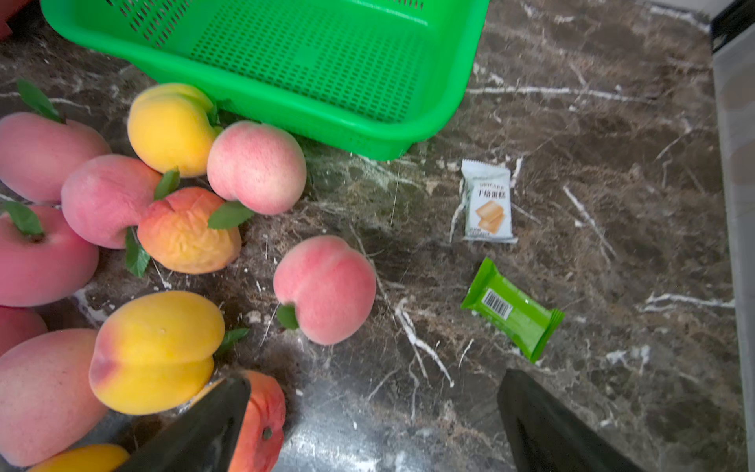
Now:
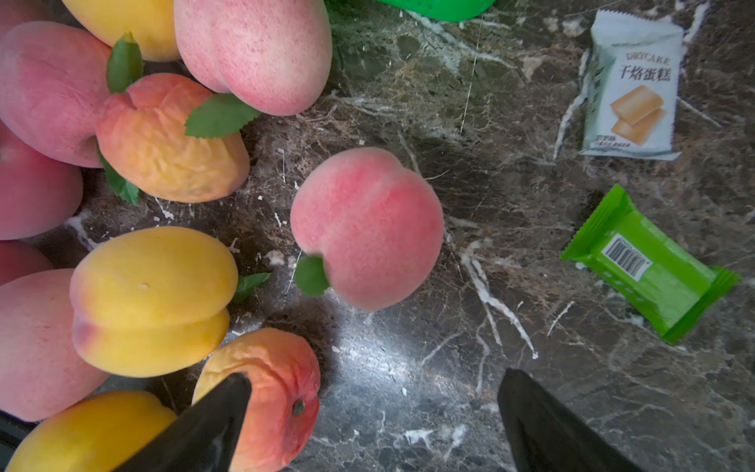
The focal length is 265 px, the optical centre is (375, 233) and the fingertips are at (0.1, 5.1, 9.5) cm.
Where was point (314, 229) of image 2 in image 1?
[290, 286]
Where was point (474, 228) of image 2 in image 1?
[403, 289]
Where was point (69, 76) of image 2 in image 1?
[126, 189]
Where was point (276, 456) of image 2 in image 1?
[248, 468]
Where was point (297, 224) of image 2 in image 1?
[279, 283]
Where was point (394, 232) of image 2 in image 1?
[340, 286]
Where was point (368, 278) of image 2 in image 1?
[324, 315]
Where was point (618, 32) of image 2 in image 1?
[476, 171]
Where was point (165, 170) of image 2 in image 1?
[185, 250]
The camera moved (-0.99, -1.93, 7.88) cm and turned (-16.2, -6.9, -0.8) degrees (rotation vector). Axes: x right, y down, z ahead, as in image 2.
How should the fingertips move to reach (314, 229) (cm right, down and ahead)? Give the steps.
In image 1: (290, 286)
Lens distortion: small, but non-square pixels can throw off triangulation
Depth ≈ 12.6 cm
Right of the camera = (x − centre x) × depth ÷ focal length = (314 − 375) × 12.6 ÷ 265 = -2.9 cm
Down from the camera = (y − centre y) × depth ÷ focal length = (229 − 233) × 12.6 ÷ 265 = -0.2 cm
From the fingertips = (right, down, depth) − fingertips = (-2.9, -0.2, 12.6) − (0.1, 5.1, 9.5) = (-3.0, -5.3, 3.1) cm
Between the fingers? no
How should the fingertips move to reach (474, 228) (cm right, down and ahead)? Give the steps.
In image 1: (403, 289)
Lens distortion: small
Corrected for the turn = (403, 289) rotated by (16.2, 6.9, 0.8) degrees = (435, 214)
Parallax in x = 435 − 474 = -39 px
Pixels from centre = 435 − 375 = 60 px
Depth = (focal length × move right − pixels from centre × move ahead) ÷ parallax = (265 × (-0.99) − 60 × 7.88) ÷ (-39) = (-262.35 − 472.8) ÷ (-39) = -735.15 ÷ (-39) = 18.8 cm
Right of the camera = (x − centre x) × depth ÷ focal length = (474 − 375) × 18.8 ÷ 265 = 7.0 cm
Down from the camera = (y − centre y) × depth ÷ focal length = (228 − 233) × 18.8 ÷ 265 = -0.4 cm
From the fingertips = (right, down, depth) − fingertips = (7.0, -0.4, 18.8) − (0.1, 5.1, 9.5) = (6.9, -5.5, 9.3) cm
Between the fingers? no
